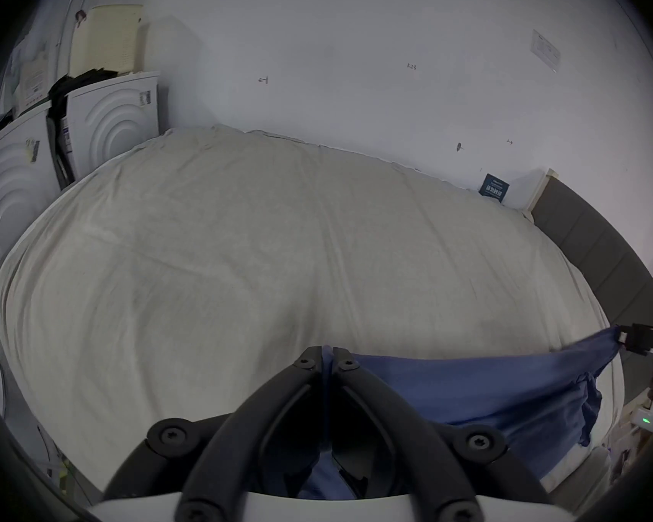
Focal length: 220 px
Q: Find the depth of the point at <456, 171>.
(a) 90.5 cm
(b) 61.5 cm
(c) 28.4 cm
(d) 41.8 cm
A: (a)
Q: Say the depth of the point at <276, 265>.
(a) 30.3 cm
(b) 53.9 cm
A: (a)
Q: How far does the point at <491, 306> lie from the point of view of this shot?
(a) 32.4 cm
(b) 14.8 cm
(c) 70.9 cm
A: (a)
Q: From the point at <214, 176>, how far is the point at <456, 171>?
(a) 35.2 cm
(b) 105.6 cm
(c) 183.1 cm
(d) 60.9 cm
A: (b)
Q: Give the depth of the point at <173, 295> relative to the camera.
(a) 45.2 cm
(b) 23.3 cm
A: (b)
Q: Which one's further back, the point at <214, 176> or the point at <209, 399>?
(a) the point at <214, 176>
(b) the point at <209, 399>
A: (a)
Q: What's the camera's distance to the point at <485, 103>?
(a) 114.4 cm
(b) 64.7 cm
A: (b)
